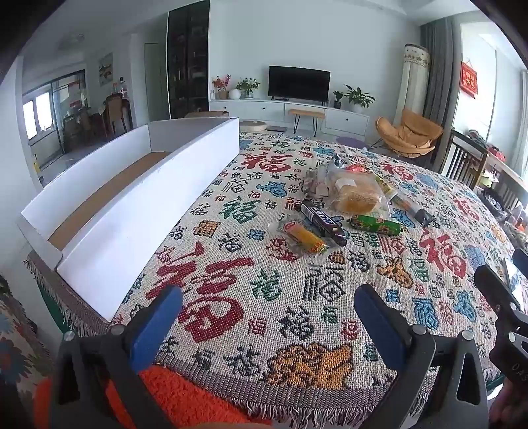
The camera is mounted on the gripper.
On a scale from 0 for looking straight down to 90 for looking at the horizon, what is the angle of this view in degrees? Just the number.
52
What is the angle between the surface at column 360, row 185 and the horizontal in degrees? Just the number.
8
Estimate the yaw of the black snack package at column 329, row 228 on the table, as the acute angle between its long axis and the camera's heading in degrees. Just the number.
24
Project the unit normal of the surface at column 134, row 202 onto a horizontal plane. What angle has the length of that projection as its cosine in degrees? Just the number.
1
